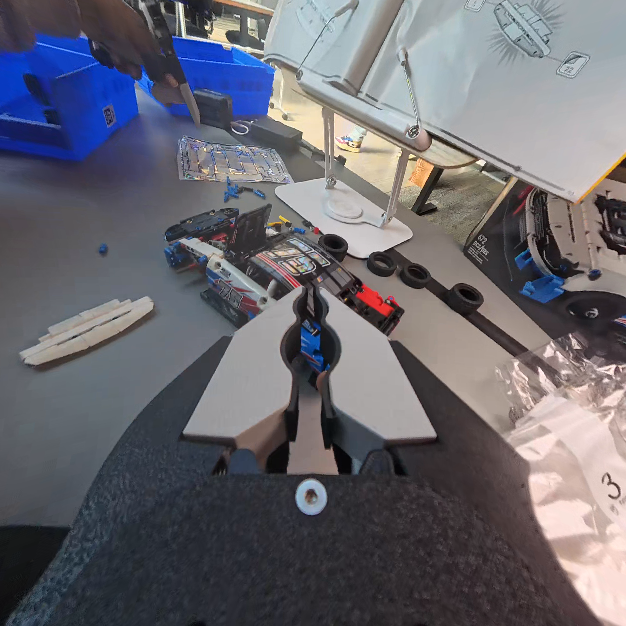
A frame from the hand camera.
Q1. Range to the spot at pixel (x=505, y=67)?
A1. 24.4 centimetres

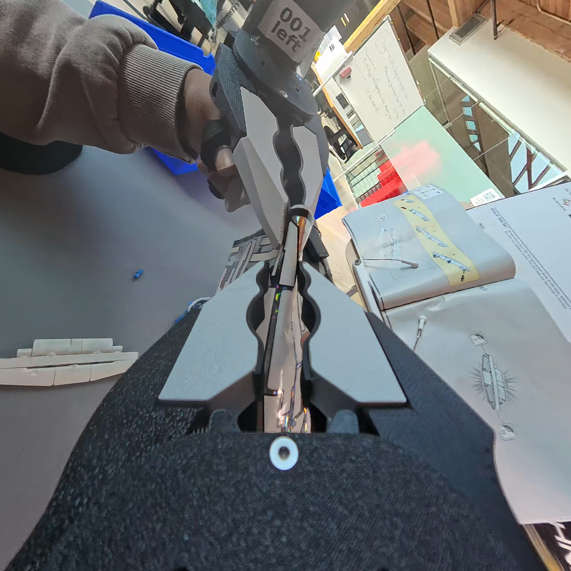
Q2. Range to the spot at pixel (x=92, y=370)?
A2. 22.1 centimetres

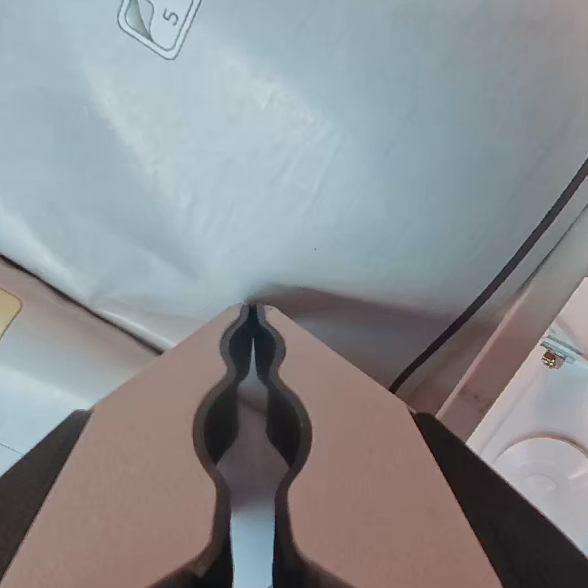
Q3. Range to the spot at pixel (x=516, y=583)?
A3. 6.7 centimetres

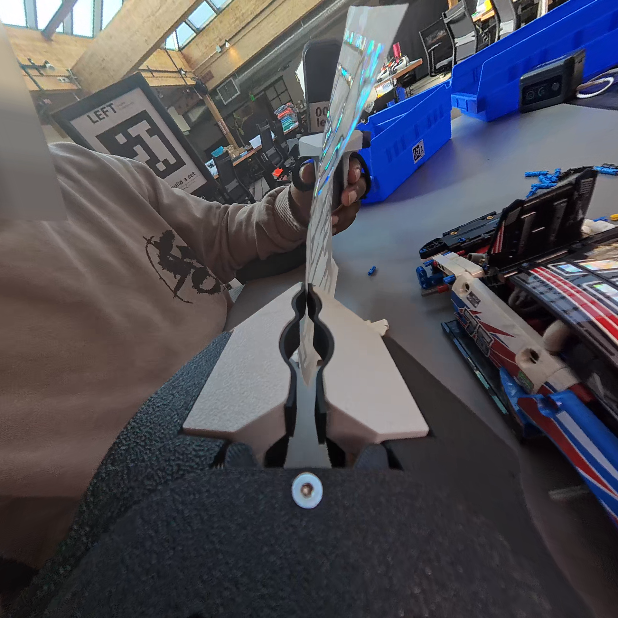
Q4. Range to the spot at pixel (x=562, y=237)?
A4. 16.3 centimetres

